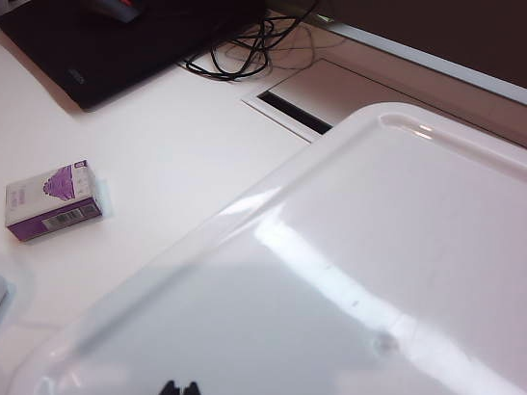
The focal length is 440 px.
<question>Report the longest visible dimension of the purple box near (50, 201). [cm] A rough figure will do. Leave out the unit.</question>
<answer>8</answer>
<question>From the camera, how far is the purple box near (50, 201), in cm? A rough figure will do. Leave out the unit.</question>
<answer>37</answer>
